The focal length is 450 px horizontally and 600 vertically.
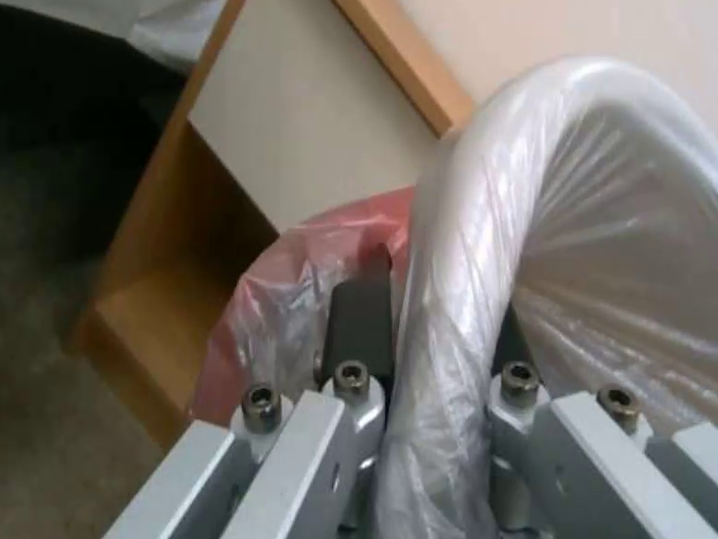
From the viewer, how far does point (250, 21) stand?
0.368 m

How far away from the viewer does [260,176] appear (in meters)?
0.398

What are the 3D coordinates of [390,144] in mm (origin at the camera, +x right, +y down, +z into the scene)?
(25, -74, 358)

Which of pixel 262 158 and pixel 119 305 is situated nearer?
pixel 262 158

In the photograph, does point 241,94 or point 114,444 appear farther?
point 114,444

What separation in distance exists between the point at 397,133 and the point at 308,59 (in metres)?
0.085

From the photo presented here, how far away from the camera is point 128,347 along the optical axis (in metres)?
0.492

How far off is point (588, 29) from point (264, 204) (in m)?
0.470

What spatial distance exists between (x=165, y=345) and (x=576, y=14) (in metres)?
0.605

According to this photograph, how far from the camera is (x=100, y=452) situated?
1.567ft

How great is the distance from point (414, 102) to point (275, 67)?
4.67 inches

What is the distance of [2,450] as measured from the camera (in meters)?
0.423

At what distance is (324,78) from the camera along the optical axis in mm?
361

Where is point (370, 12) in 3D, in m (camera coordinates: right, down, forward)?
(0.009, -0.147, 0.341)

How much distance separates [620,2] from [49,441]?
0.762 m

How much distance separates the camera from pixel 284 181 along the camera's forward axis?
392mm

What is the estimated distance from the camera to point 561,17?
23.13 inches

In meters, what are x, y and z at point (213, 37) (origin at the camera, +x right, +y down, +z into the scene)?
(-0.123, -0.148, 0.381)

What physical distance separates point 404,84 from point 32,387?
0.436 m

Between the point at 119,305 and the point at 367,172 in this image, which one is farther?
the point at 119,305

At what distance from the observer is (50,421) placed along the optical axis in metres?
0.459
